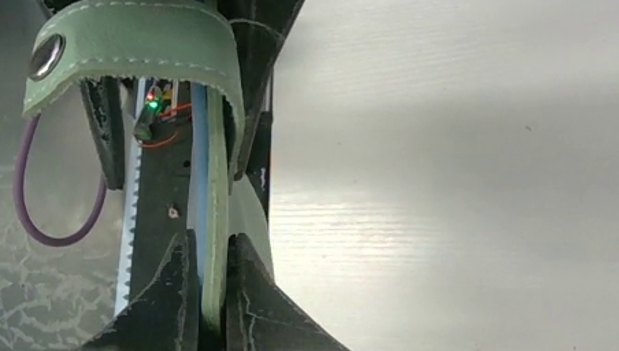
### Find the depth of the surface at <415, 63>.
1. 451 millimeters
2. 1735 millimeters
3. 230 millimeters
4. 884 millimeters
1.

### Guess how far the surface at <564, 252> is from the lens.
1. 633 millimeters
2. 389 millimeters
2.

### Tell me if the surface at <93, 269> is farther away than the surface at <256, 335>.
1. Yes
2. No
1.

### Straight-line distance, the surface at <564, 252> to the surface at <43, 125>?
1. 451 millimeters
2. 220 millimeters
3. 107 millimeters
1.

### Which is more close to camera, the surface at <122, 320> or the surface at <66, 217>?
1. the surface at <66, 217>
2. the surface at <122, 320>
2.

### From this vantage point, how far off is the surface at <43, 125>?
1. 309 millimeters
2. 960 millimeters
3. 544 millimeters
4. 1693 millimeters
3.

### Could you work out the distance between the surface at <93, 269> and the surface at <66, 217>?
1. 30 millimeters
2. 60 millimeters
2.

### How long would a straight line from the surface at <415, 63> to the surface at <122, 320> be?
1. 749 millimeters
2. 392 millimeters
2.

